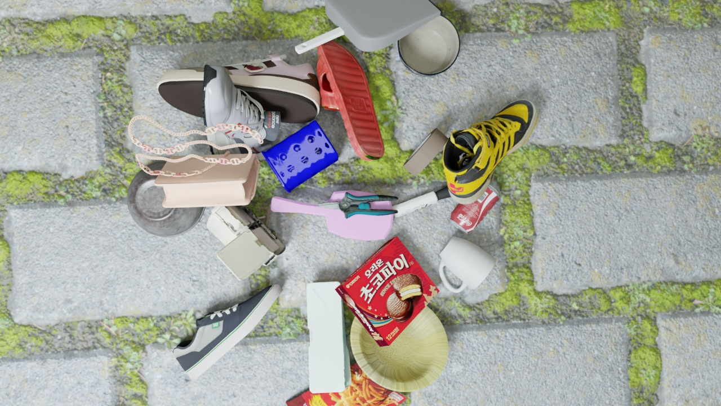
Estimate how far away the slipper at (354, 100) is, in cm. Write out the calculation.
Edge pixels: (332, 40), (363, 159)
Real size parallel to the image plane: about 22.6 cm
Size in pixels = sqrt((363 - 332)^2 + (159 - 40)^2) = 123 px
Focal length: about 520 px
Depth = focal length * real size / size in pixels = 520 * 22.6 / 123 = 95.5 cm
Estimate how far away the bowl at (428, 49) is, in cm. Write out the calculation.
Edge pixels: (405, 65), (458, 33)
Real size parallel to the image plane: about 11.7 cm
Size in pixels = sqrt((458 - 405)^2 + (65 - 33)^2) = 62 px
Depth = focal length * real size / size in pixels = 520 * 11.7 / 62 = 98.1 cm
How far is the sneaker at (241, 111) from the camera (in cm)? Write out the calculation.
Edge pixels: (221, 66), (221, 145)
Real size parallel to the image plane: about 13.6 cm
Size in pixels = 145 - 66 = 79 px
Depth = focal length * real size / size in pixels = 520 * 13.6 / 79 = 89.5 cm
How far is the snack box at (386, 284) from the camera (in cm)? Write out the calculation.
Edge pixels: (358, 320), (420, 265)
Real size parallel to the image plane: about 15.3 cm
Size in pixels = sqrt((420 - 358)^2 + (320 - 265)^2) = 83 px
Depth = focal length * real size / size in pixels = 520 * 15.3 / 83 = 95.9 cm
